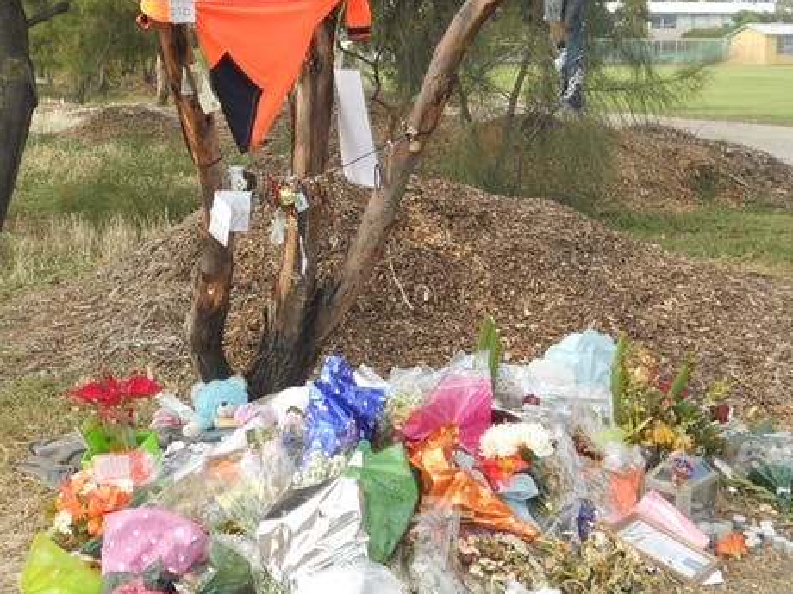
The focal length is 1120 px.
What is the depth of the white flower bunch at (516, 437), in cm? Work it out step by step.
Edge pixels: (478, 441), (551, 440)
Actual size ≈ 22.9 cm
Size in pixels = √((551 − 478)² + (441 − 440)²) = 73 px
Depth = focal length × actual size ÷ size in pixels = 1120 × 22.9 ÷ 73 = 351.3 cm
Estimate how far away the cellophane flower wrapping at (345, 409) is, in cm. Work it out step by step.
Edge pixels: (333, 355), (333, 456)
Actual size ≈ 31.4 cm
Size in pixels = 456 − 355 = 101 px
Depth = focal length × actual size ÷ size in pixels = 1120 × 31.4 ÷ 101 = 348.2 cm
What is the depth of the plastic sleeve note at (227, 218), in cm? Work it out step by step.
Edge pixels: (224, 190), (224, 246)
Actual size ≈ 20.4 cm
Size in pixels = 246 − 190 = 56 px
Depth = focal length × actual size ÷ size in pixels = 1120 × 20.4 ÷ 56 = 408.0 cm
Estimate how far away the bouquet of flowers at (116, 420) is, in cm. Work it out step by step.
Edge pixels: (70, 391), (161, 391)
Actual size ≈ 30.7 cm
Size in pixels = 161 − 70 = 91 px
Depth = focal length × actual size ÷ size in pixels = 1120 × 30.7 ÷ 91 = 377.8 cm
